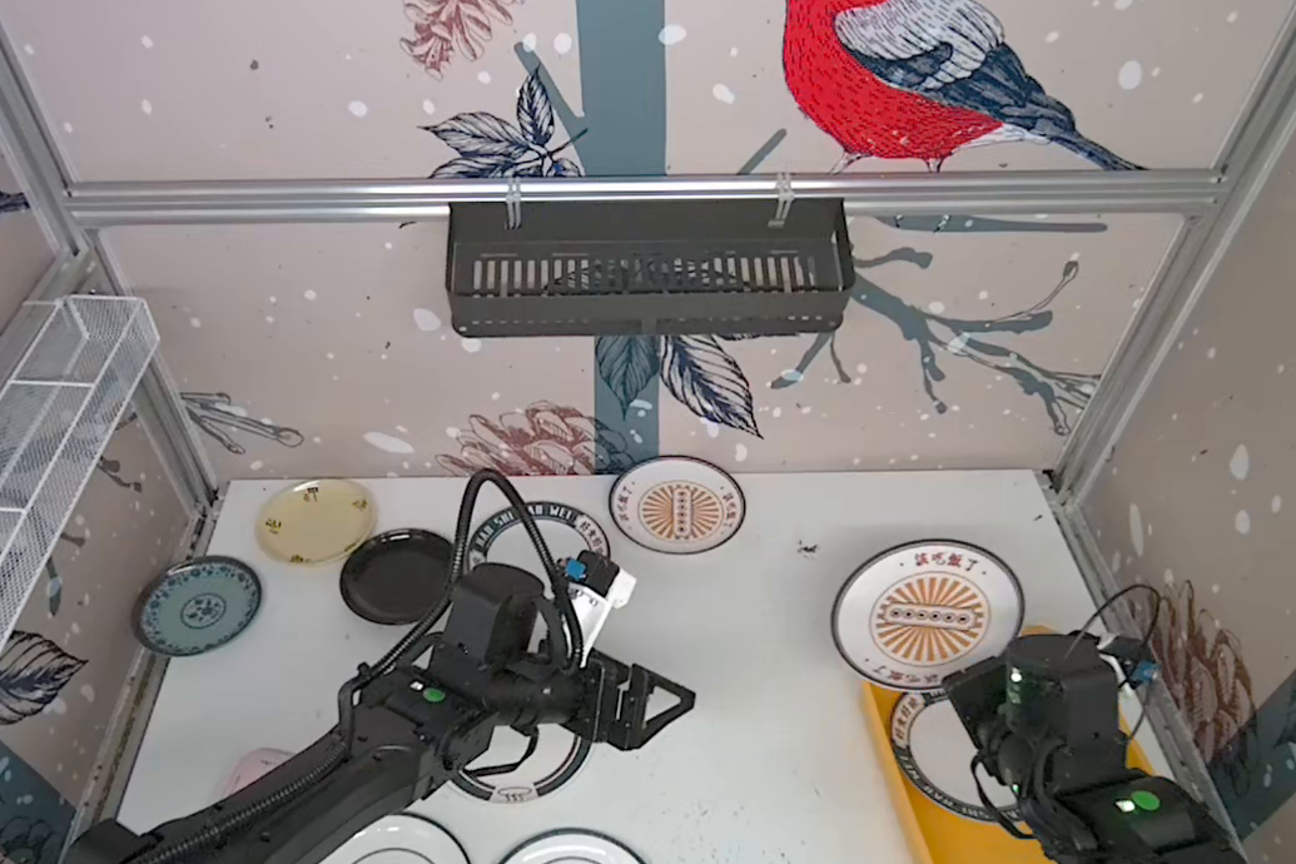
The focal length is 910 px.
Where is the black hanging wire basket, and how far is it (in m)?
(511, 269), 0.955 m
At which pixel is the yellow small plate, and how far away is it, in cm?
(303, 520), 118.6 cm
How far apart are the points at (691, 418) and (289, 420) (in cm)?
53.0
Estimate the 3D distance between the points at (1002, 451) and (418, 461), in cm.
79.1
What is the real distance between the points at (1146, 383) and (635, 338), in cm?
62.5
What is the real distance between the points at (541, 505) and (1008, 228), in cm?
62.6
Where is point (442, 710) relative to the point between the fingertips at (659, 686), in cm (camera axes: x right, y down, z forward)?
-16.3, -0.9, -18.2
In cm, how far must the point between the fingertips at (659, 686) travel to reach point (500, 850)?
24.8
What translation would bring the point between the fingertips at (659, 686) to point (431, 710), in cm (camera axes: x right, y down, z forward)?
-17.1, -0.8, -18.1
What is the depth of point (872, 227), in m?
1.001
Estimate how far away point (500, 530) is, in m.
1.169
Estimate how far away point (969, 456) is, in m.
1.232
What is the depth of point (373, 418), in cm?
119.6
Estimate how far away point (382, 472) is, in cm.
125.0
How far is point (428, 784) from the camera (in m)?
0.605
